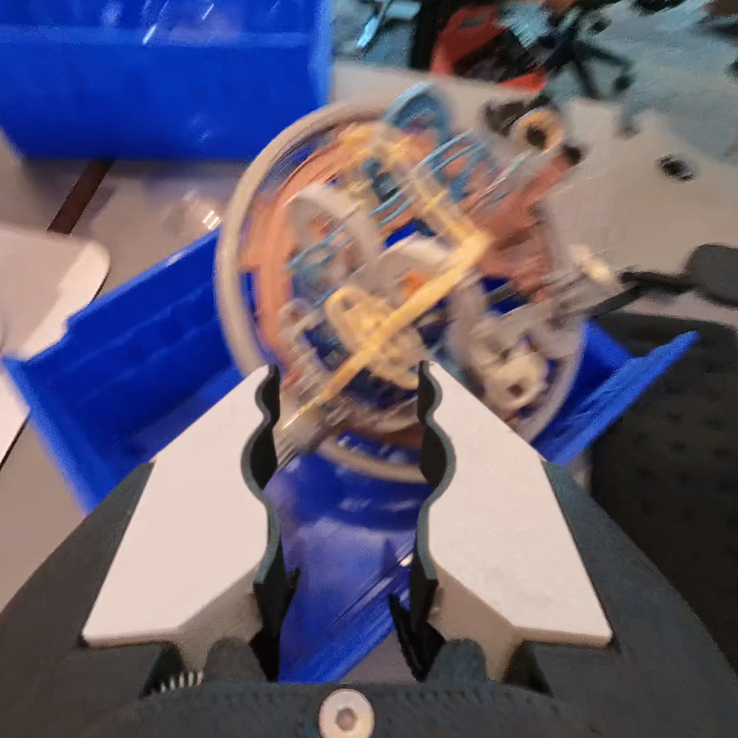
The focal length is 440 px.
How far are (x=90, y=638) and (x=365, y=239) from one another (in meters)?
0.160

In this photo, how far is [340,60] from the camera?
2.194 m

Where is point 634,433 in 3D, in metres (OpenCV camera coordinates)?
(0.175, 0.044, 0.299)

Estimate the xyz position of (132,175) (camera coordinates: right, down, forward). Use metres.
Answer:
(-0.215, -0.172, 0.410)

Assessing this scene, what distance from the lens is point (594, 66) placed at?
221.5cm

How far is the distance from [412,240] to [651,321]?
0.254 metres

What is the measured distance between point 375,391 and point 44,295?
29.9 cm

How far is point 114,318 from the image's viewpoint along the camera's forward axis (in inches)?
9.18

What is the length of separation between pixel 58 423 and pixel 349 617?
0.186 metres

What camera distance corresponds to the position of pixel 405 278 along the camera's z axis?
182mm

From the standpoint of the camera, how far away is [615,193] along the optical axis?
0.435 m

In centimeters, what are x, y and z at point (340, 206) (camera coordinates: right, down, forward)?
(-1.3, -6.4, 18.6)

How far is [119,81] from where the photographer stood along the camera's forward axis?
0.354 m

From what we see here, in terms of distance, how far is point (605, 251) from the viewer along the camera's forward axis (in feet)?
1.316

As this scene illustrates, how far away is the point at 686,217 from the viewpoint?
42.6cm

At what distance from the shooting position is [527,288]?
243 mm
